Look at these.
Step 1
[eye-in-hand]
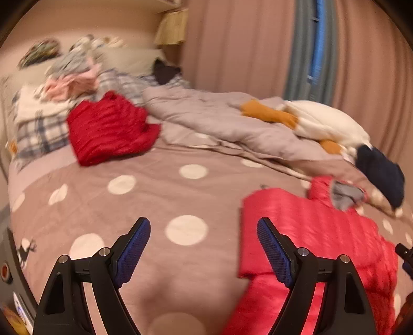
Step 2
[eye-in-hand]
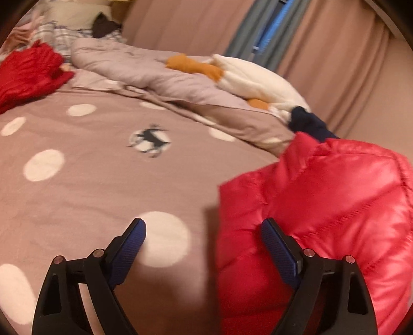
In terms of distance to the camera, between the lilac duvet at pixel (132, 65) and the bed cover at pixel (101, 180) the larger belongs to the lilac duvet.
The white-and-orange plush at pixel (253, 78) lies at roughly 53.6 cm from the camera.
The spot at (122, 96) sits 36.8 cm from the camera.
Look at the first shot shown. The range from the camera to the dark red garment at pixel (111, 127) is 43.4 cm.
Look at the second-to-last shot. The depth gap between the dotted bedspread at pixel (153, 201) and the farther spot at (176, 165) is 12.2 cm.
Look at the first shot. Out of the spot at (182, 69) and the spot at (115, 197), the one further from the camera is the spot at (182, 69).
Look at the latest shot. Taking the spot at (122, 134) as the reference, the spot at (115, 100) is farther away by 8.7 cm.
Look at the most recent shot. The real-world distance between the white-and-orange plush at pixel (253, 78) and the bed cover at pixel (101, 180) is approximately 59.9 cm.
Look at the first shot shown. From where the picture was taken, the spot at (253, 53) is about 104.0 cm away.
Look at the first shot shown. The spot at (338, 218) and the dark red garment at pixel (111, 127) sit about 63.2 cm from each other.
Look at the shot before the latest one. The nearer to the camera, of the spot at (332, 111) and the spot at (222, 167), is the spot at (222, 167).
